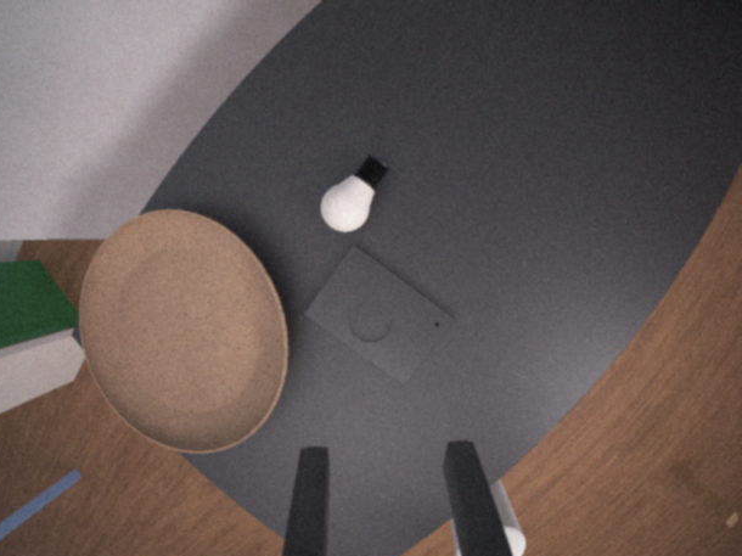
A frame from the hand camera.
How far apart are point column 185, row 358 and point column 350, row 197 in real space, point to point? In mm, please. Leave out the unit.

258

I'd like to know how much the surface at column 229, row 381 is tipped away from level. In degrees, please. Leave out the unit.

0

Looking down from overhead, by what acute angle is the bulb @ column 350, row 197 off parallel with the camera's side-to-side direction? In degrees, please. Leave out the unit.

53

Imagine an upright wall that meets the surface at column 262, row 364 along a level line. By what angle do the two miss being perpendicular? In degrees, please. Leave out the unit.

21

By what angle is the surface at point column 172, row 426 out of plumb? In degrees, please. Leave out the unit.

60

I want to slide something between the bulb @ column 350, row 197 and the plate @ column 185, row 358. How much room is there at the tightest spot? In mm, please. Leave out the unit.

73

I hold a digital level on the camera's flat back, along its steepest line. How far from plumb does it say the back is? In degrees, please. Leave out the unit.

85

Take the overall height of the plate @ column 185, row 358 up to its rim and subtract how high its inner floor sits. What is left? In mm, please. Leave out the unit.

30

